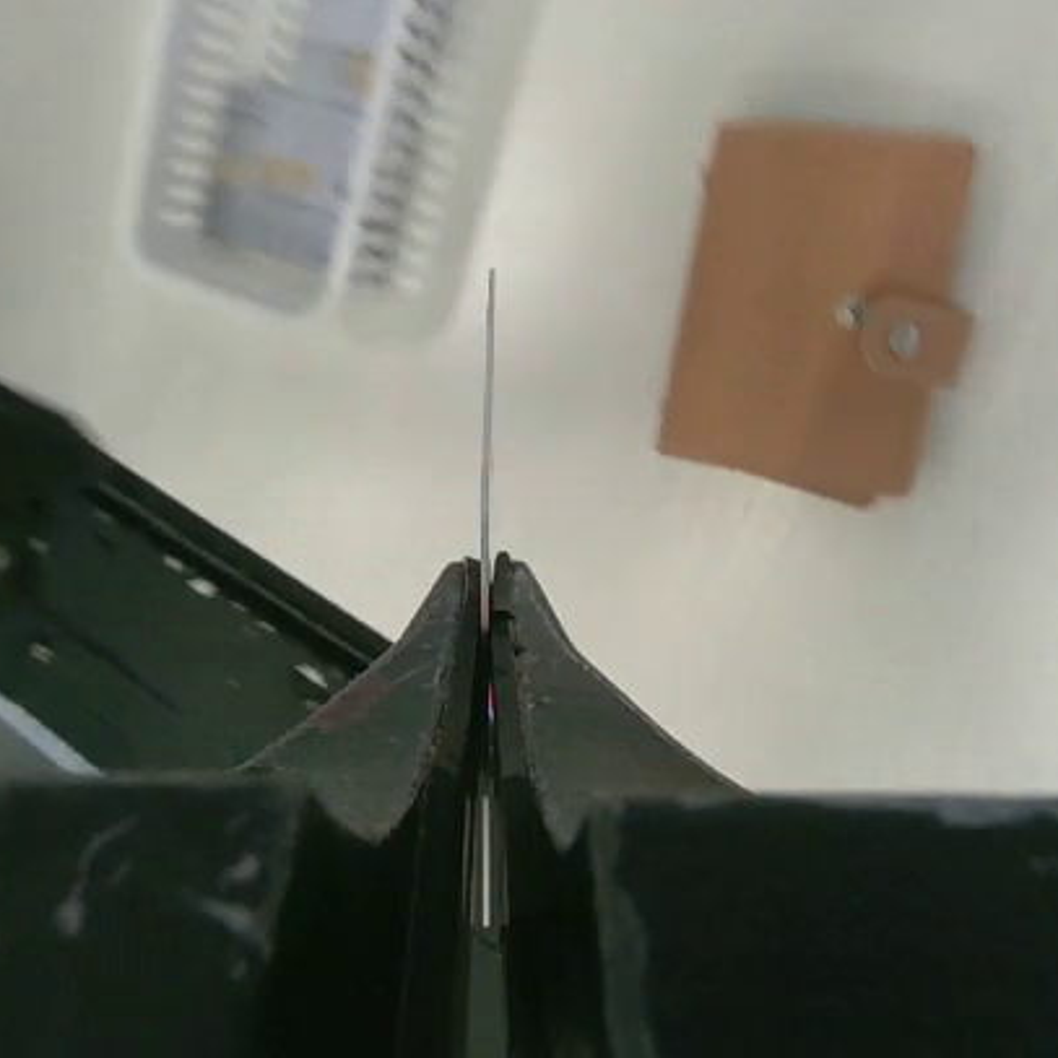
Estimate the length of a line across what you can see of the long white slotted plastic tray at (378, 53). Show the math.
Actual size ≈ 12.9 cm
Edge pixels: (169, 7), (514, 84)
Size in the image = √((514 - 169)² + (84 - 7)²) = 353 px
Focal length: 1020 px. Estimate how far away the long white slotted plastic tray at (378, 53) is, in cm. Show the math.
Distance = focal length · actual size / size in the image = 1020 · 12.9 / 353 = 37.3 cm
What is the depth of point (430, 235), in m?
0.373
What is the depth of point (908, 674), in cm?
31.7
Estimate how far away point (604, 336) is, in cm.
34.9
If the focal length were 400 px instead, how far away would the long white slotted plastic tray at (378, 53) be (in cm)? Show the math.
Distance = focal length · actual size / size in the image = 400 · 12.9 / 353 = 14.6 cm
